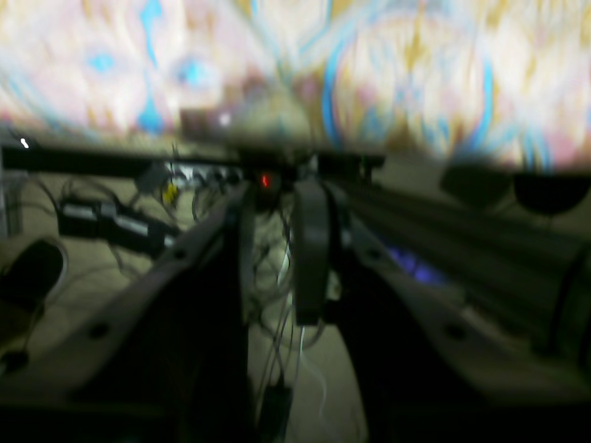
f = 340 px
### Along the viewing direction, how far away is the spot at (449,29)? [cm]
16.3

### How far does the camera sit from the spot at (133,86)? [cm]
15.1

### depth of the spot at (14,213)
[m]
0.868

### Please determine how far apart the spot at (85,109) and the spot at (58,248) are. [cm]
94.0

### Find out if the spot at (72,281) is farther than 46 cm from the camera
yes

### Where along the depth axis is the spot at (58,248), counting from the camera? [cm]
89.8

